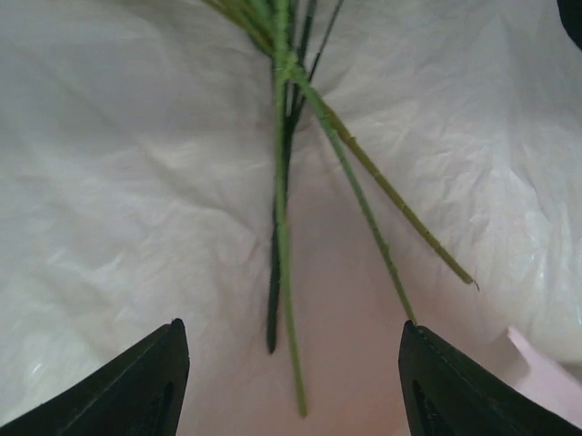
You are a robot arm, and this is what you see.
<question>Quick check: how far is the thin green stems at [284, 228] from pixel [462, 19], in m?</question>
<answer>Around 0.183 m</answer>
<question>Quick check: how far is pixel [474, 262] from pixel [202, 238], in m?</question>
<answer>Around 0.194 m</answer>
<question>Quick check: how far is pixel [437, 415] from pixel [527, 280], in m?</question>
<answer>Around 0.241 m</answer>
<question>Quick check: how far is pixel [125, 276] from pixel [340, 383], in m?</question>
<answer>Around 0.162 m</answer>
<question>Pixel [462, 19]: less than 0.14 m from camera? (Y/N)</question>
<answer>N</answer>
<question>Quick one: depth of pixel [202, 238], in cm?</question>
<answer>Around 22.4 cm</answer>
